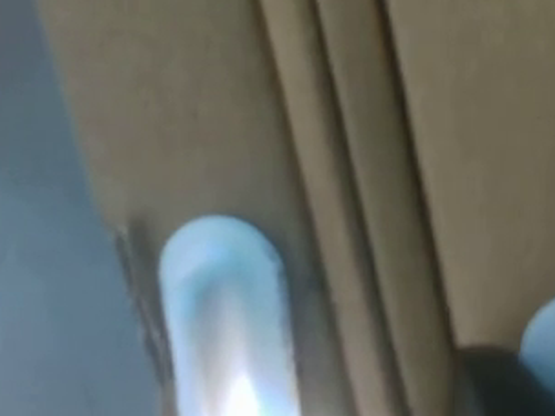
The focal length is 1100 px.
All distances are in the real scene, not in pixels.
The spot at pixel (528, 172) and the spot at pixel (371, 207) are 0.7 in apart.
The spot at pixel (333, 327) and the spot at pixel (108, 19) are 1.7 in apart.
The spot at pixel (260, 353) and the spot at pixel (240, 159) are 0.9 in apart.
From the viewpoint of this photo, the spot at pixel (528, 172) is 4.5 in away.
